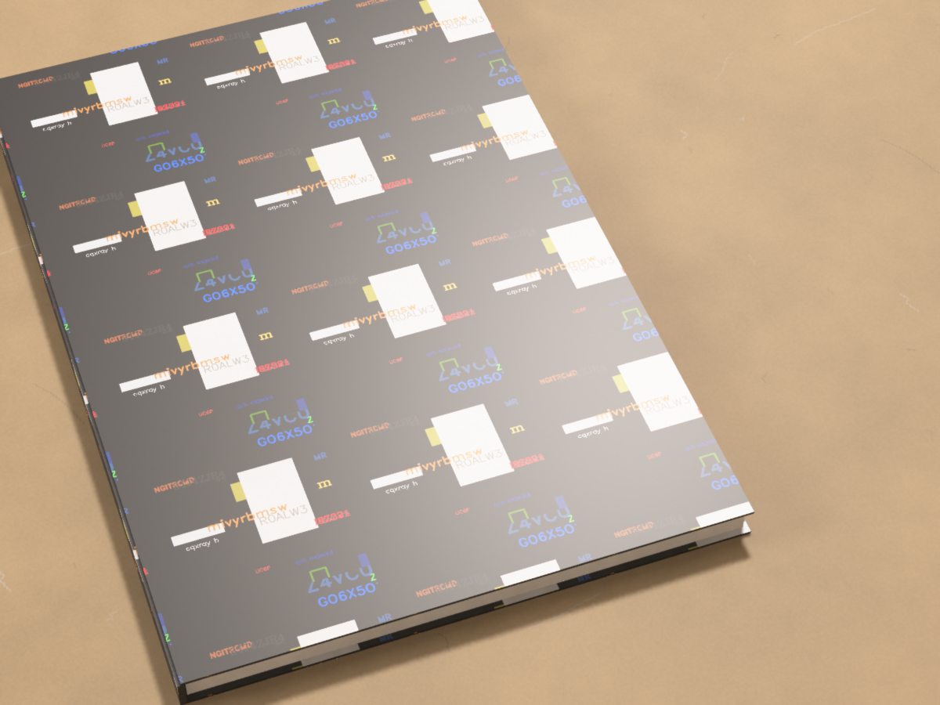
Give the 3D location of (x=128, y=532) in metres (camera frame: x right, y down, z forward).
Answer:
(-0.092, 0.049, 0.618)

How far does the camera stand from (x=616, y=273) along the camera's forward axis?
67.7 cm

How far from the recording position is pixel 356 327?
0.663 meters

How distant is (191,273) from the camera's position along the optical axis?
0.677 metres

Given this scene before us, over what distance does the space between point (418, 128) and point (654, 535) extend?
0.169 meters

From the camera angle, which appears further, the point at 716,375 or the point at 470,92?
the point at 470,92

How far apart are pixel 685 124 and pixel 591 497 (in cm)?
16.0

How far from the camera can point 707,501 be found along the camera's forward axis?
0.624 metres

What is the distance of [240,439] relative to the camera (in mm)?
637

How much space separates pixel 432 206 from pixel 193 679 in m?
0.178

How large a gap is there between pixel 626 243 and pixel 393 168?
2.96 inches

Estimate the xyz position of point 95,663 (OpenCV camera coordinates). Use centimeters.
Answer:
(-9.9, 8.2, 60.2)

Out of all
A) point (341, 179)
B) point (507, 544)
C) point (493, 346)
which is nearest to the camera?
point (507, 544)

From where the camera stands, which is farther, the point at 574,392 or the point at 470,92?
the point at 470,92

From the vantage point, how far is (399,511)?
0.621 meters

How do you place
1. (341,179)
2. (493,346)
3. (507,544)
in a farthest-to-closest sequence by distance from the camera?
(341,179) → (493,346) → (507,544)

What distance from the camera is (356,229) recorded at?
2.258 feet

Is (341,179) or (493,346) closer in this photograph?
(493,346)

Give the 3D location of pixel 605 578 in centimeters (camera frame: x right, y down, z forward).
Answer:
(3.7, 6.1, 62.0)

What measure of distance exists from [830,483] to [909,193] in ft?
0.386

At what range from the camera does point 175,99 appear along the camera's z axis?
72.4cm

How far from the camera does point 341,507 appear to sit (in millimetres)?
622

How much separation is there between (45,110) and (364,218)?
0.368 feet
